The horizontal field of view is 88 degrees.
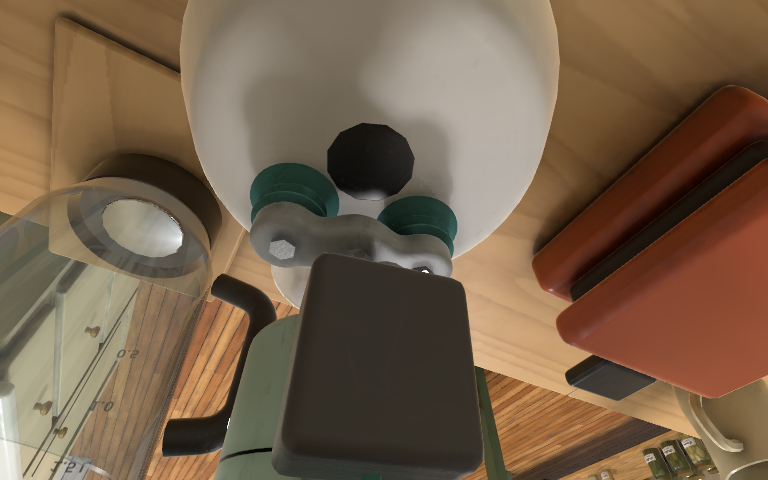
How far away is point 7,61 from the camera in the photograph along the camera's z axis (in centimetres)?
26.3

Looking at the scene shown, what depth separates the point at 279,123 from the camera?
0.13 m

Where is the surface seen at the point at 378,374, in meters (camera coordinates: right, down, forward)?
(-0.001, 0.021, 0.064)

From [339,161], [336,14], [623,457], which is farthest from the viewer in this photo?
[623,457]

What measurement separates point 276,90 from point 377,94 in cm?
3.1

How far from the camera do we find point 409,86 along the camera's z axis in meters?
0.12

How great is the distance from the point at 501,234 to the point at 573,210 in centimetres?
6.4

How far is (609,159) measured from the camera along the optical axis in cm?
31.5

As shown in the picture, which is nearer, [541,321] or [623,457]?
[541,321]

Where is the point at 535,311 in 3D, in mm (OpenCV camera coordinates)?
(167, 79, 439)

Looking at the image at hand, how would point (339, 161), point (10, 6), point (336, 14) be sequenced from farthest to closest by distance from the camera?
point (10, 6) > point (339, 161) > point (336, 14)

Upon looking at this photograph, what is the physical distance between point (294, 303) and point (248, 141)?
0.25 meters

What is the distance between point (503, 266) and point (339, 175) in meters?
0.29

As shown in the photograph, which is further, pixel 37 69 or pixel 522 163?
pixel 37 69

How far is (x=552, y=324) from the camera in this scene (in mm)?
455

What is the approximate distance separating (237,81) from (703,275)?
295mm

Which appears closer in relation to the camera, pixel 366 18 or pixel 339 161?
pixel 366 18

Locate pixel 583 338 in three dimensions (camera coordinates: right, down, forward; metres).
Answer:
(0.152, 0.075, 0.304)

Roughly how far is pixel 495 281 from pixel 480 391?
175.7cm

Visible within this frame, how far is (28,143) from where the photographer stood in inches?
11.86

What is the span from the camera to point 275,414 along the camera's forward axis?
0.08 metres

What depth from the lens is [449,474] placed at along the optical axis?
2.44 inches

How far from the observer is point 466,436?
0.06m
